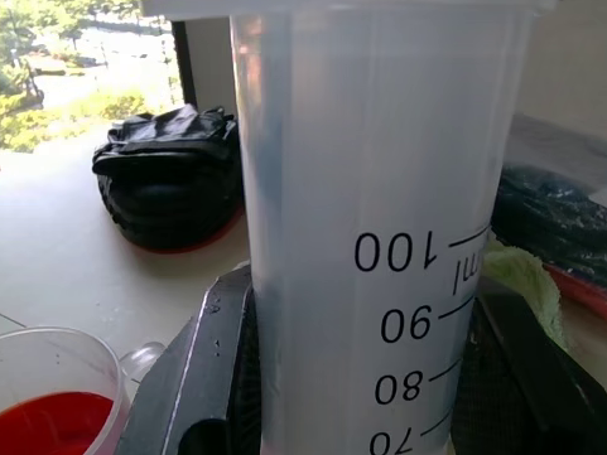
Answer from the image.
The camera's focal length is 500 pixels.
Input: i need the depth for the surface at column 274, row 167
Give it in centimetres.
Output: That's 6.3 centimetres.
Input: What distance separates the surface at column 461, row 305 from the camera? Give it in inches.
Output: It's 2.8 inches away.
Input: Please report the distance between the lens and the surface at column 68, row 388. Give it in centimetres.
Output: Maybe 22.2 centimetres.
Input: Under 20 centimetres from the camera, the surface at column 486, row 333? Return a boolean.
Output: true
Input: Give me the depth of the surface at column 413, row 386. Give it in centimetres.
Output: Around 7.1 centimetres.
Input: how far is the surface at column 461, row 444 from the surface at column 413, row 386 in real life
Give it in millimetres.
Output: About 16 millimetres.
